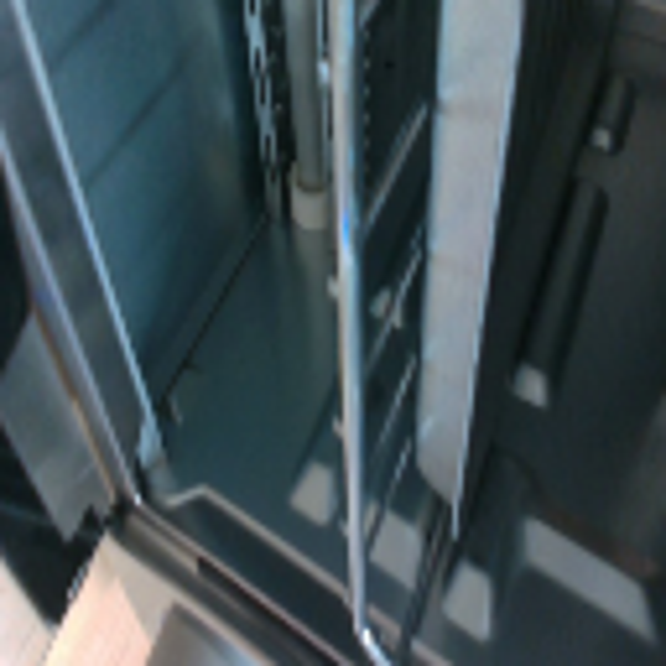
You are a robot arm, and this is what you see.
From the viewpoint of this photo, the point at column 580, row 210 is 23 centimeters away.
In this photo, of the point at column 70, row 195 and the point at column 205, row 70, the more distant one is the point at column 205, row 70.
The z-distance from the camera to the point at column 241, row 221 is 21 centimeters.
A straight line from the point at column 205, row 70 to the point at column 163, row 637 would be 12 centimeters long.
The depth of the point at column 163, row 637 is 19 centimeters.
